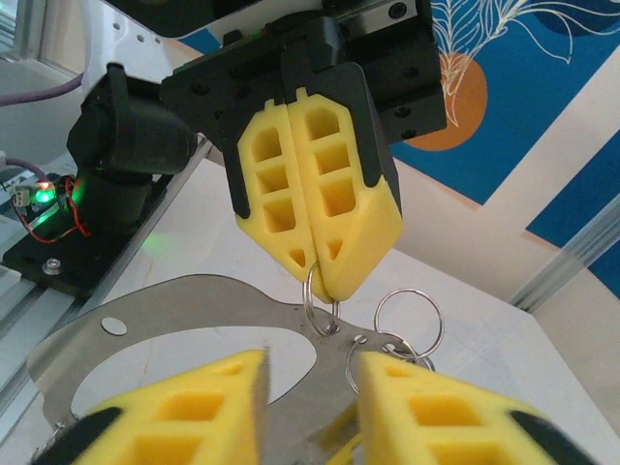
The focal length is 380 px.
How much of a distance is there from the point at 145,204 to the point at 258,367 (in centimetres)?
37.7

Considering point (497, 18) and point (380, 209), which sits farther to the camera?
point (497, 18)

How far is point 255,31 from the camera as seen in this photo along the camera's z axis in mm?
140

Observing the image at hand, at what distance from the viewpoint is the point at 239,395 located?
0.069 meters

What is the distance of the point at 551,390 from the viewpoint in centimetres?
55.8

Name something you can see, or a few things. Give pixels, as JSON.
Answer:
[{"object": "keyring", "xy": [307, 300]}]

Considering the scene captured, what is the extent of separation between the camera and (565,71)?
58.7cm

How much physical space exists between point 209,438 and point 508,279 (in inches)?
34.04

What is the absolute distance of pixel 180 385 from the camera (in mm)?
73

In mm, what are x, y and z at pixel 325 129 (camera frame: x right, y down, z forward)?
(6, -33, 123)

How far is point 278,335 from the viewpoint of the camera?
37.8cm

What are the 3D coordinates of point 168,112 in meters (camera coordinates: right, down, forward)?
(-0.116, -0.099, 0.315)

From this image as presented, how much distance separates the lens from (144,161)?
0.306 metres

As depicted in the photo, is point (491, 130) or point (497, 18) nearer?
point (497, 18)

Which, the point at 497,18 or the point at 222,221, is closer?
the point at 222,221

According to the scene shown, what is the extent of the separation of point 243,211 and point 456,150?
61.5 centimetres

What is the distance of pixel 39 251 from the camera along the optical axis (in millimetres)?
308

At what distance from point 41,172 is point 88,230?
0.098 m
